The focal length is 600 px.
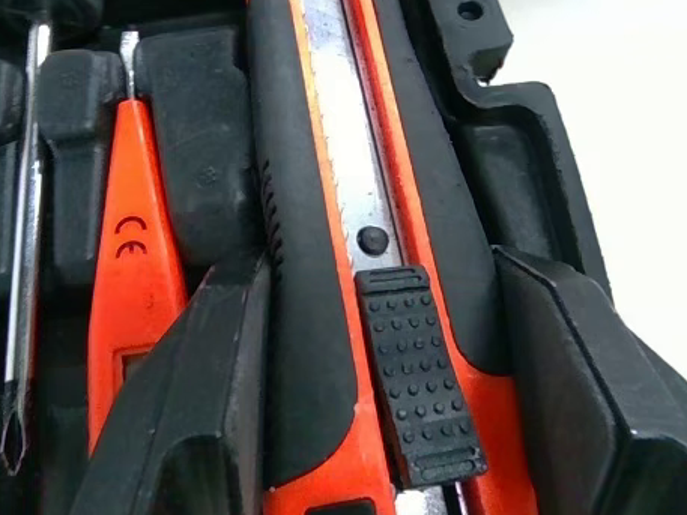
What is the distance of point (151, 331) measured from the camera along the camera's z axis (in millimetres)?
93

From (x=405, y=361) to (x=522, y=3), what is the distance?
98 mm

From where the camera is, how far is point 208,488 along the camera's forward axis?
0.212 ft

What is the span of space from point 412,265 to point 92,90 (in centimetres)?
6.7

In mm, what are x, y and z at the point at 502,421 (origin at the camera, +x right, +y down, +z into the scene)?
(24, 25, 91)

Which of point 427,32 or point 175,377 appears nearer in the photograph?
point 175,377

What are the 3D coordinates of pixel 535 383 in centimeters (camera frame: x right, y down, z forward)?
(2.8, 1.8, 8.6)

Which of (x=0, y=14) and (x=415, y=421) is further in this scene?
(x=0, y=14)

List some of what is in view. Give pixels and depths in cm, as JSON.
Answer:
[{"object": "orange-and-black utility knife", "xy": [351, 251], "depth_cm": 10.2}, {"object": "small all-orange screwdriver", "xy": [133, 281], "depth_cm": 9.6}]

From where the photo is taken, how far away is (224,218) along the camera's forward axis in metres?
0.102

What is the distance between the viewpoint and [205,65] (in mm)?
113

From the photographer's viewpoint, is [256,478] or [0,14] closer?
[256,478]

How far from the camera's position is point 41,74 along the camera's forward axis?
110mm

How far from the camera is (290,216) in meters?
0.096

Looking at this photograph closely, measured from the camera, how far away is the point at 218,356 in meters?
0.072

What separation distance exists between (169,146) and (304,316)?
1.63 inches

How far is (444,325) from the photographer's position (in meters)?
0.096

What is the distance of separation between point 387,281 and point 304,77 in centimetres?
4.0
